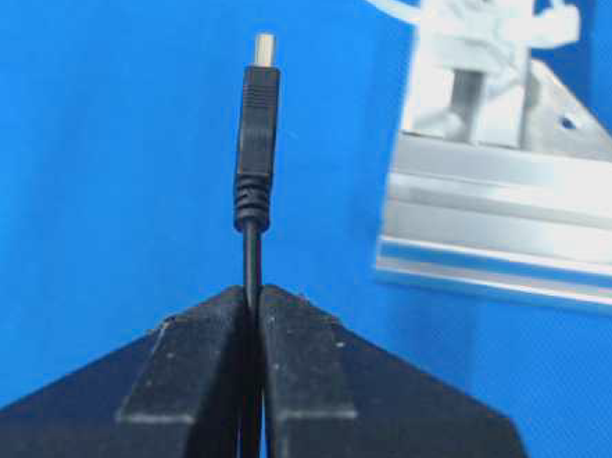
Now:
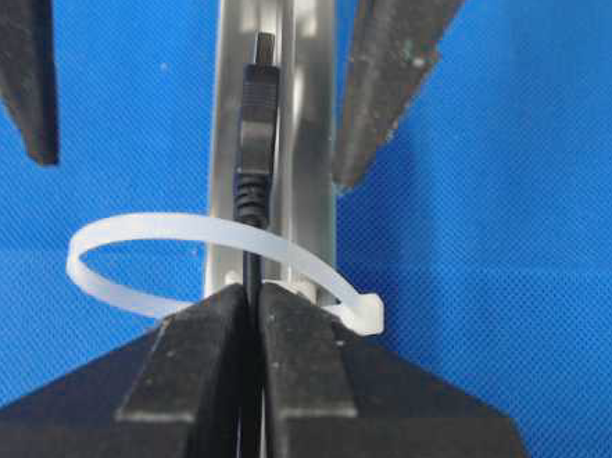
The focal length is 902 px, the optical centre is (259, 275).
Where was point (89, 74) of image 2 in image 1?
out of view
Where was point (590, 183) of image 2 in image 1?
out of view
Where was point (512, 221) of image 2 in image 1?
out of view
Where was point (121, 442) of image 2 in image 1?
on the gripper
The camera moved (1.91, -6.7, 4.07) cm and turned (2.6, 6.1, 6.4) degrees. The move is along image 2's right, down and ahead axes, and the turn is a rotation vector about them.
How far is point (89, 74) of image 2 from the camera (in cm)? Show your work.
Match in image 1: out of view, so can't triangulate
Estimated depth ≈ 26.5 cm
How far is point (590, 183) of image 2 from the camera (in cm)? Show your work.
Match in image 1: out of view, so can't triangulate
Estimated depth ≈ 24.9 cm
